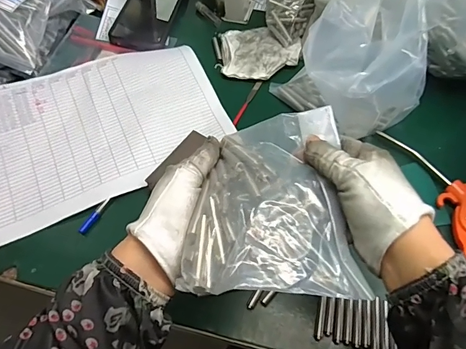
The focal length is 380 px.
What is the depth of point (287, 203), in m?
0.27
